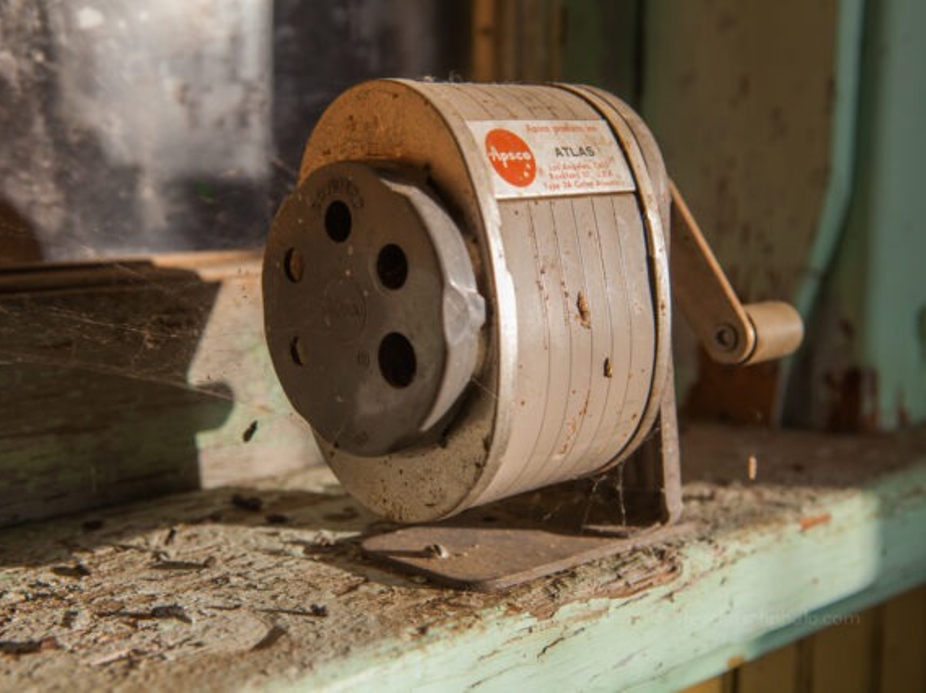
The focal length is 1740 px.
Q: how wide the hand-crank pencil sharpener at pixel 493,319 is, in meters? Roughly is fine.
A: About 0.08 meters.
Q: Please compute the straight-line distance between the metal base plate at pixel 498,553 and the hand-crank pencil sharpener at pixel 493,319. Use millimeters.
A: About 58 millimeters.
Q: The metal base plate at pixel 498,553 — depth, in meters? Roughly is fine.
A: About 0.35 meters.
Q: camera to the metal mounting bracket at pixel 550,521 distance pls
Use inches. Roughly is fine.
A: About 15 inches.
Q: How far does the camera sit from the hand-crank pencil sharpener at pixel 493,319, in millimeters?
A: About 315 millimeters.
